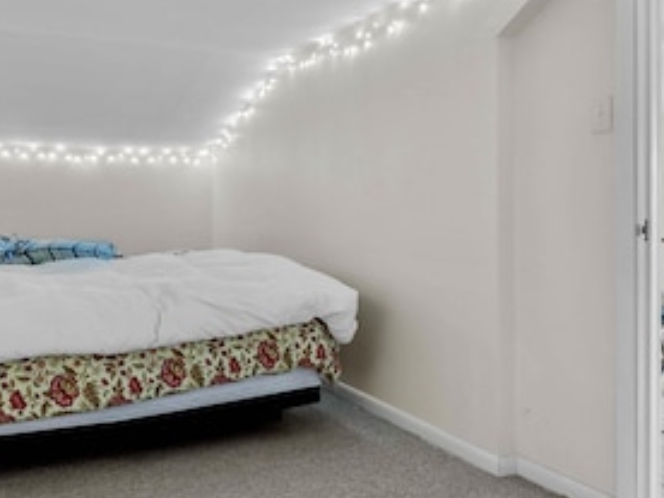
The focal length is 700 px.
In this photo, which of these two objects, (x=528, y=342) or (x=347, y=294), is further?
(x=347, y=294)

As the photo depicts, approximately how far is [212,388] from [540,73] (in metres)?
1.75

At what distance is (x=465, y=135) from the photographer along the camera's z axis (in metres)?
2.82

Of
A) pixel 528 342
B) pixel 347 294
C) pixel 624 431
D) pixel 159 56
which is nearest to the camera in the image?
pixel 624 431

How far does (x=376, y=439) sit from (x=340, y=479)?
0.51 meters

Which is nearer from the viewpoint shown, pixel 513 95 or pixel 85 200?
pixel 513 95

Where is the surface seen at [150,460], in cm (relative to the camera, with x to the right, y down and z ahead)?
(-74, 85, 276)

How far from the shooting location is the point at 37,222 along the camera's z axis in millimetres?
5058

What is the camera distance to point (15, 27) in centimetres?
328

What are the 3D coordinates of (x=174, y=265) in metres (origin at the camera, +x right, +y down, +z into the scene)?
(-0.80, 0.08, 3.47)

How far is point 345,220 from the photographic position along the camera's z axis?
365 cm

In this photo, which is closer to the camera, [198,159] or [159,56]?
[159,56]

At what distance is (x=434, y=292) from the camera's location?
303cm

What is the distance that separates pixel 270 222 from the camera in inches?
178

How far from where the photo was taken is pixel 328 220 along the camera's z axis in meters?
3.82

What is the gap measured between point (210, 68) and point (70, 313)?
2090 millimetres

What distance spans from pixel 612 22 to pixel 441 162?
2.88ft

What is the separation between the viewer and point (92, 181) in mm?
5243

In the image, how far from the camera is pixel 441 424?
2.98m

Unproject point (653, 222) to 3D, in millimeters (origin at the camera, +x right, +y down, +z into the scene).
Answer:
(960, -80, 2203)

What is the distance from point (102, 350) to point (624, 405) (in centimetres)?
180

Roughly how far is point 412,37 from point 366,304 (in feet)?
4.18

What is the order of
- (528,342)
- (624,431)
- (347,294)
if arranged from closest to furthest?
(624,431) → (528,342) → (347,294)
